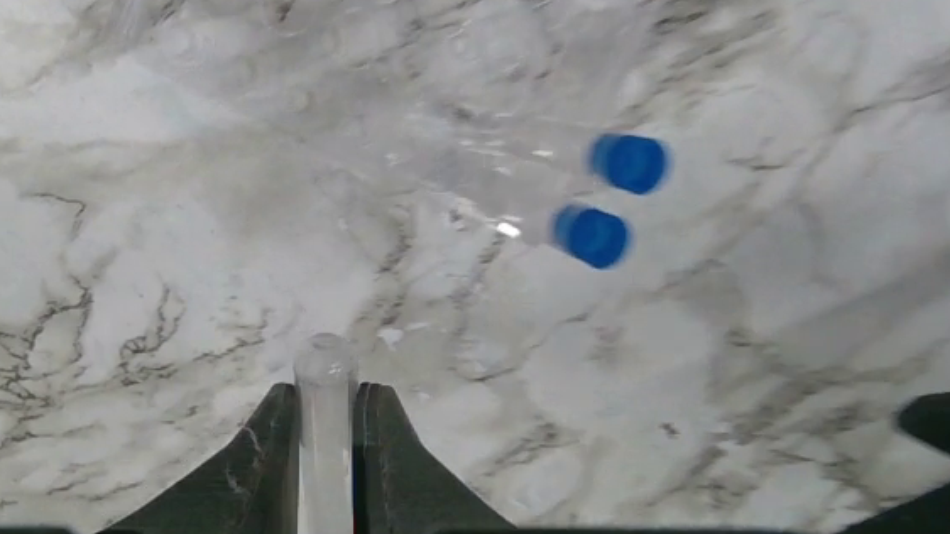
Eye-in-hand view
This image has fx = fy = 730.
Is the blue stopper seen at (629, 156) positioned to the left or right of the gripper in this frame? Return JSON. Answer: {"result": "right"}
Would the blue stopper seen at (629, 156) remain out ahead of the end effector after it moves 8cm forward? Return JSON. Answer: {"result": false}
